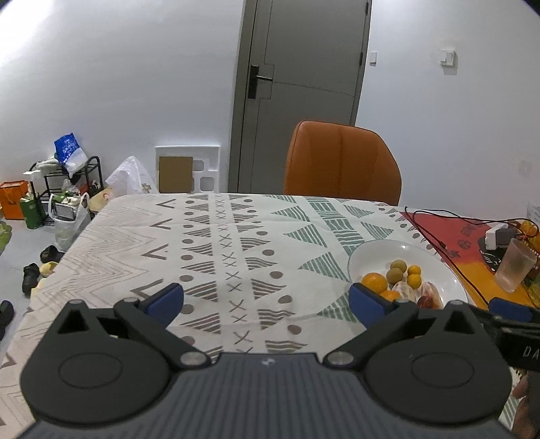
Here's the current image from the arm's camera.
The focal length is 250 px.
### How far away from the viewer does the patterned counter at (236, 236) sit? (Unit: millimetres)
408

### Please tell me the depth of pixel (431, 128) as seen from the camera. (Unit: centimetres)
95.0

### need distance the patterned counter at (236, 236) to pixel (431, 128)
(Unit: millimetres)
1109

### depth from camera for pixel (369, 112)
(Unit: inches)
58.4

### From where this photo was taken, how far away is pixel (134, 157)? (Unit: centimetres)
145.7

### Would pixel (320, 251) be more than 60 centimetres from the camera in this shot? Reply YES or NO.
NO

